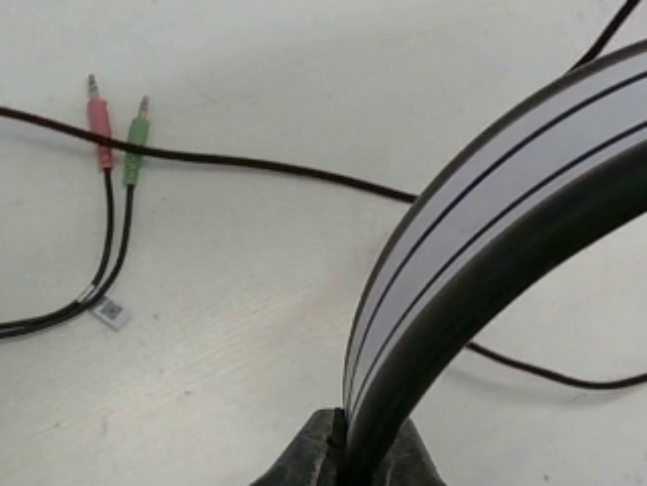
<question>depth from camera for the headband seen at column 571, row 136
[millimeters] Leave out the unit.</question>
<answer>112</answer>
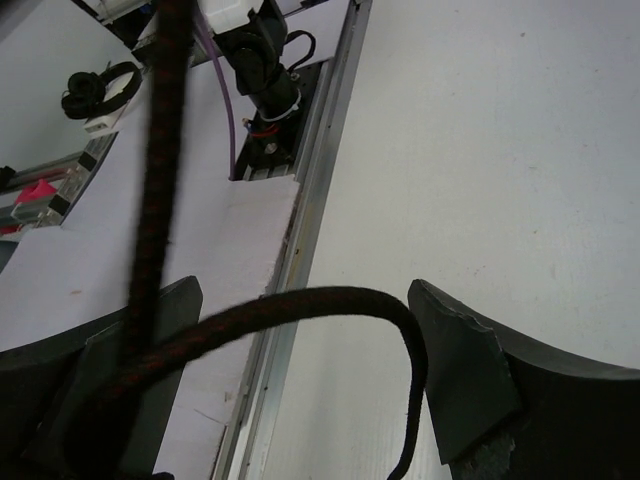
<question>depth from camera for the metal rail seen at column 310, row 200
[millimeters] Leave out the unit.</question>
<answer>456</answer>
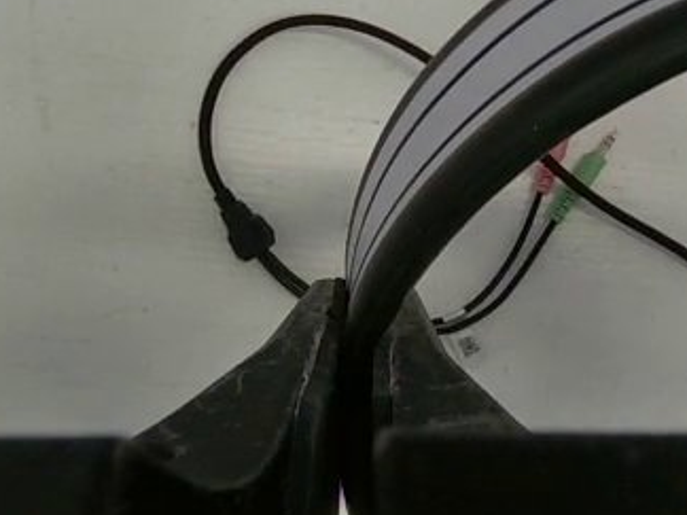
<question>depth from camera for the surface at column 300, row 251
[millimeters] Leave out the unit.</question>
<answer>328</answer>
